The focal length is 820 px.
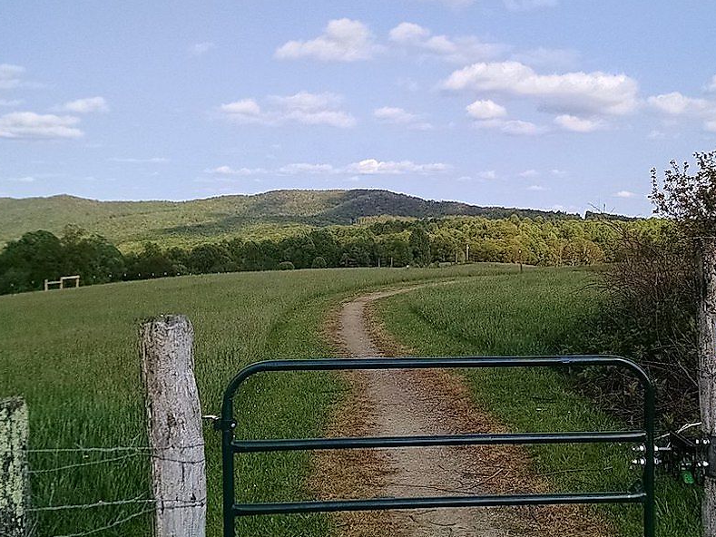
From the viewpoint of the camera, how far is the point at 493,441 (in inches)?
157

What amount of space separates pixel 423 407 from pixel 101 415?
4.32 meters

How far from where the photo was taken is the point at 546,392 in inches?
436

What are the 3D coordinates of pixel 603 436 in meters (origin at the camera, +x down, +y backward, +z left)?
(0.83, -3.96, -1.21)

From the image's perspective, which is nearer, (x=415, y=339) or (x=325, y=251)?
(x=415, y=339)

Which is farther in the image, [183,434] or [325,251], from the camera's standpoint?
[325,251]

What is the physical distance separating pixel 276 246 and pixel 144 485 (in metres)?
60.2

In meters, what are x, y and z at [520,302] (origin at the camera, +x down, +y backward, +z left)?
(0.89, -21.12, -4.24)

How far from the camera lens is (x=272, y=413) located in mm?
10639

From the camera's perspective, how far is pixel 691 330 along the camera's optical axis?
8633 mm

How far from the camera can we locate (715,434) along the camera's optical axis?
13.4ft

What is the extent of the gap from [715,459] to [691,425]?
273 millimetres

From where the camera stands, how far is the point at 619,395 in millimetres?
10035

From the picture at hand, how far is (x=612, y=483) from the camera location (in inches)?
275

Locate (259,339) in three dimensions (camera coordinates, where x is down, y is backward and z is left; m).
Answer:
(1.55, -18.14, 2.11)

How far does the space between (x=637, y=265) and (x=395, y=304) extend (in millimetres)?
16498

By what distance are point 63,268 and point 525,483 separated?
3081cm

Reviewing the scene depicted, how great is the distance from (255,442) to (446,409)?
7.28 meters

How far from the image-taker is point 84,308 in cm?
2410

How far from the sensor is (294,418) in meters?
10.2

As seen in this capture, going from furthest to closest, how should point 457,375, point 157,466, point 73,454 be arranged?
point 457,375, point 73,454, point 157,466

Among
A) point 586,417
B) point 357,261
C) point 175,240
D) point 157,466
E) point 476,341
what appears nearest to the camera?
point 157,466

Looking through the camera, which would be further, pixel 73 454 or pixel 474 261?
pixel 474 261
